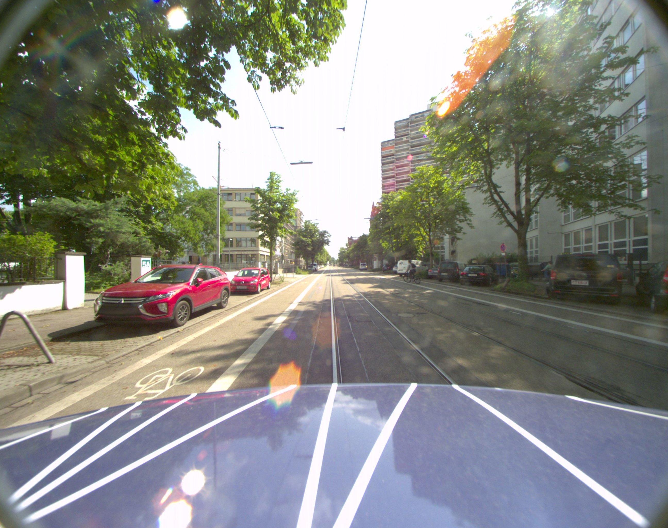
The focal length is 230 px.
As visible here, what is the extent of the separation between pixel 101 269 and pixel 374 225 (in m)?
33.9

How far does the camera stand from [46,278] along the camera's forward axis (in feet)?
25.2

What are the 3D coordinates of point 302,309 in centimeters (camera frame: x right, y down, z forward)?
(-125, 161, 889)

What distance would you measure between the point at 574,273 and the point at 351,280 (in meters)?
15.8

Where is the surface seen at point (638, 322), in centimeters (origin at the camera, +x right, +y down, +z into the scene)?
(834, 154, 646)

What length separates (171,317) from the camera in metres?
5.87

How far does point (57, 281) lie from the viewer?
7.70 m

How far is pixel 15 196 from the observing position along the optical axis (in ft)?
54.3

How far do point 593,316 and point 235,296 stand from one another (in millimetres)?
14704

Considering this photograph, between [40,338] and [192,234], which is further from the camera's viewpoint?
[192,234]

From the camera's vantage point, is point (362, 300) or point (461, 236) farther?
point (461, 236)

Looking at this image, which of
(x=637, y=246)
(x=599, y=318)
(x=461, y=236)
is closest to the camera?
(x=599, y=318)

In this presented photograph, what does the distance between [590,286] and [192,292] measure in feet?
44.1

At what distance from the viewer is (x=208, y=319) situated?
779cm

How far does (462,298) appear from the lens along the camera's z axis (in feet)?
35.3

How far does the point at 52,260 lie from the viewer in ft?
25.2

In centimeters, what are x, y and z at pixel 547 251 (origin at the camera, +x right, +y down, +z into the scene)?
(2122, -149, 2345)

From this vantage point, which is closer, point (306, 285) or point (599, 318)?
point (599, 318)

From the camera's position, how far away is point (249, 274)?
590 inches

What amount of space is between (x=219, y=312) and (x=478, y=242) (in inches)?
1329

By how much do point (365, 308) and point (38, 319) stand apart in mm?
10142

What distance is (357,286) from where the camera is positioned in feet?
55.8

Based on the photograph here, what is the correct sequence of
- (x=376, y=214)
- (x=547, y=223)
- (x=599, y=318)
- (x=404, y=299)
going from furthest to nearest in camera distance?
1. (x=376, y=214)
2. (x=547, y=223)
3. (x=404, y=299)
4. (x=599, y=318)
